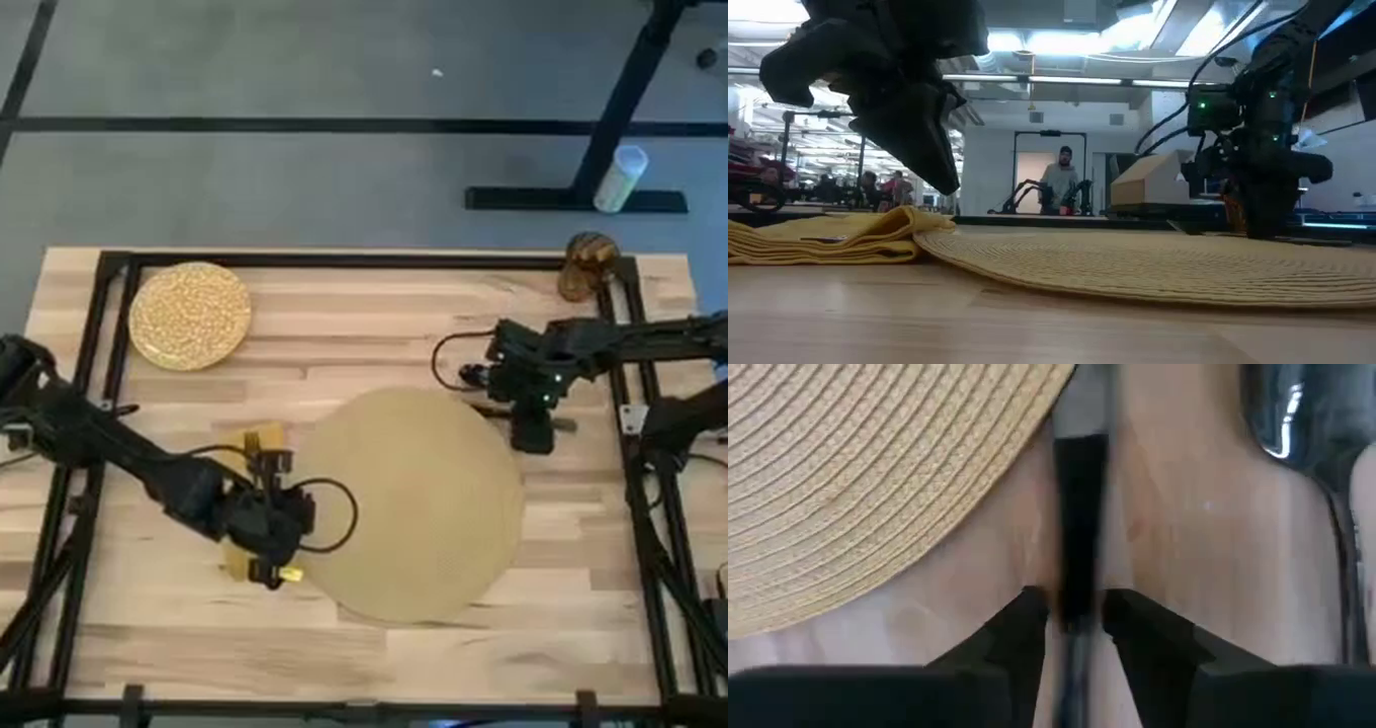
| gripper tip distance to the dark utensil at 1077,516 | 0.034m |
